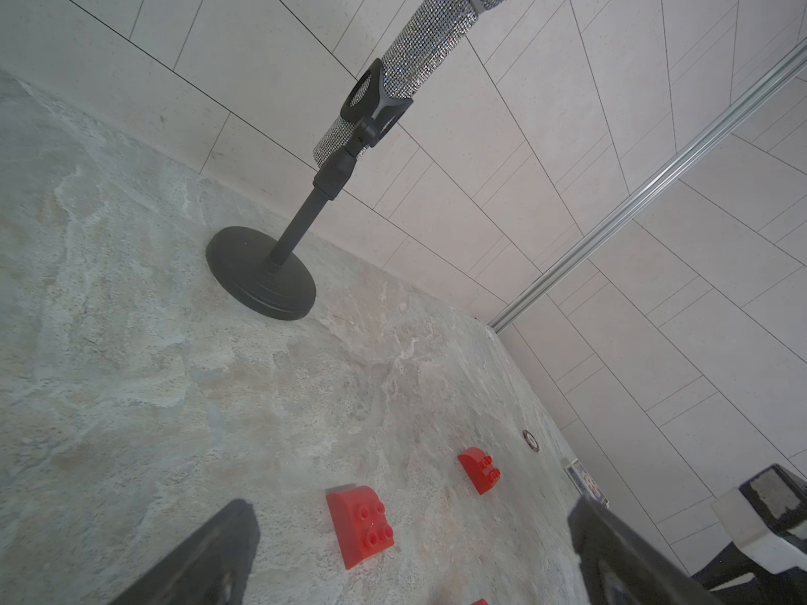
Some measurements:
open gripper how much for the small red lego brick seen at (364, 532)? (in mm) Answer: It measures about 33 mm.
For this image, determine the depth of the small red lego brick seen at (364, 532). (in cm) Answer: Around 22.1 cm.
